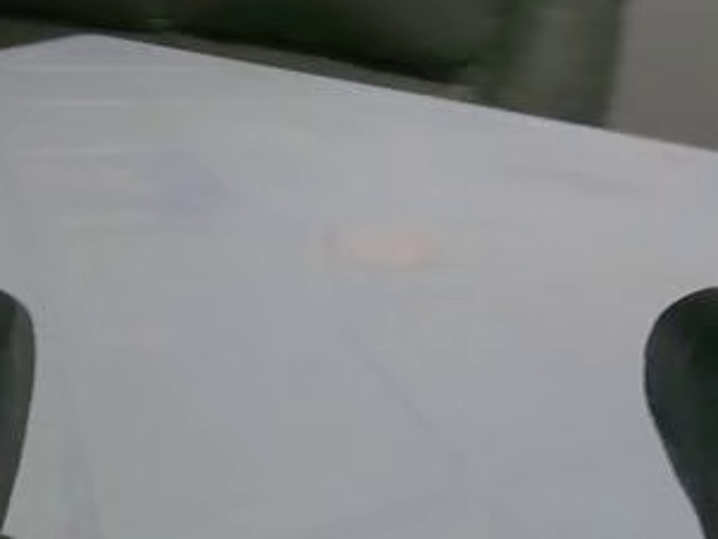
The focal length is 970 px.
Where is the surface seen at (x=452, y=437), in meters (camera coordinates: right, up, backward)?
(0.028, -0.053, -0.307)

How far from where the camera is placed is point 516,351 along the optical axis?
0.377 m

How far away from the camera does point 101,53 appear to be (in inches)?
30.93

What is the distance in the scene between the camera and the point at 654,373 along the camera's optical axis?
0.105m

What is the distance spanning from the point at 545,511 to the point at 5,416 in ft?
0.702

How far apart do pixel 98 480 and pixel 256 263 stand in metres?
0.175

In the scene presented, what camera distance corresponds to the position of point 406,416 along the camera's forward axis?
0.315 m

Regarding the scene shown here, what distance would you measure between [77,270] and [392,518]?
0.585 ft

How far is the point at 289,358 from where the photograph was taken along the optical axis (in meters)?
0.338

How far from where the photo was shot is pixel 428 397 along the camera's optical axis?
329mm

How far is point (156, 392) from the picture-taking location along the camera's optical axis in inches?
11.83

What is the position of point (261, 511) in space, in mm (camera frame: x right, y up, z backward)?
(-26, -64, -253)

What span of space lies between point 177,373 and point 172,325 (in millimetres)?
35

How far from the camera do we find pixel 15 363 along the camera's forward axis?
93mm

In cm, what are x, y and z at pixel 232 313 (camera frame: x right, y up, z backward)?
(-4.9, -1.7, -36.6)

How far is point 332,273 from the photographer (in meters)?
0.419

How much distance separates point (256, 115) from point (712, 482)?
0.613 m
